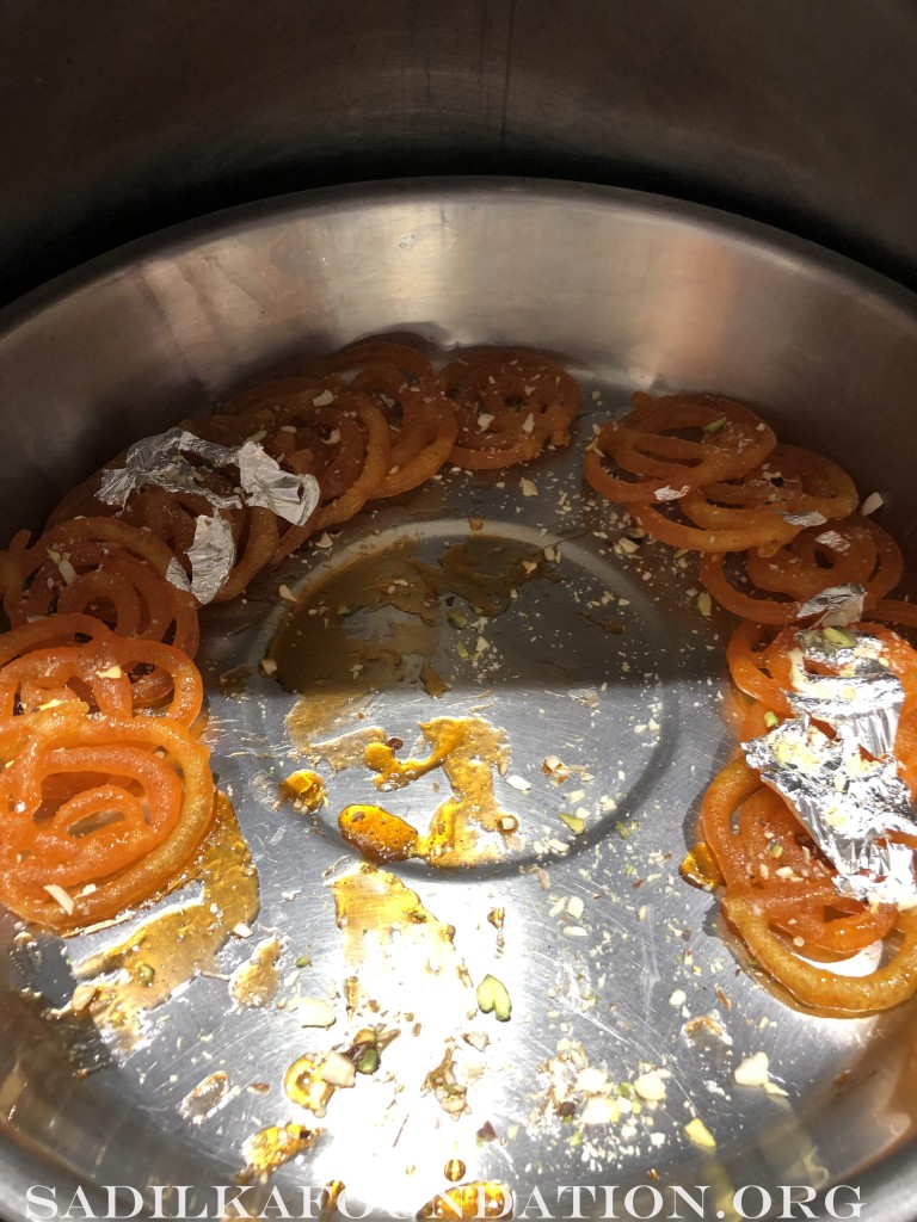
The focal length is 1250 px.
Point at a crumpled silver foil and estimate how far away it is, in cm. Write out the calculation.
Pixel: (186, 474)
Opposite edges: (105, 471), (318, 489)
Size in pixels = √((318 - 105)² + (489 - 471)²) = 214 px
Real size ≈ 8.1 cm
Distance from the camera = focal length × real size / size in pixels = 1250 × 8.1 / 214 = 47.3 cm
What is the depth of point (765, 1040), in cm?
39.2
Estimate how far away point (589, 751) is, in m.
0.45
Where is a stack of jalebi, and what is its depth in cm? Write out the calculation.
Pixel: (354, 443)
Opposite edges: (49, 523), (570, 376)
Size in pixels = √((570 - 49)² + (523 - 376)²) = 541 px
Real size ≈ 21.8 cm
Distance from the camera = focal length × real size / size in pixels = 1250 × 21.8 / 541 = 50.4 cm
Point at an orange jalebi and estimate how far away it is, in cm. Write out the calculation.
Pixel: (756, 506)
Opposite edges: (648, 532), (851, 481)
Size in pixels = √((851 - 648)² + (532 - 481)²) = 209 px
Real size ≈ 8.0 cm
Distance from the camera = focal length × real size / size in pixels = 1250 × 8.0 / 209 = 47.8 cm
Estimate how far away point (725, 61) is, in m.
0.46
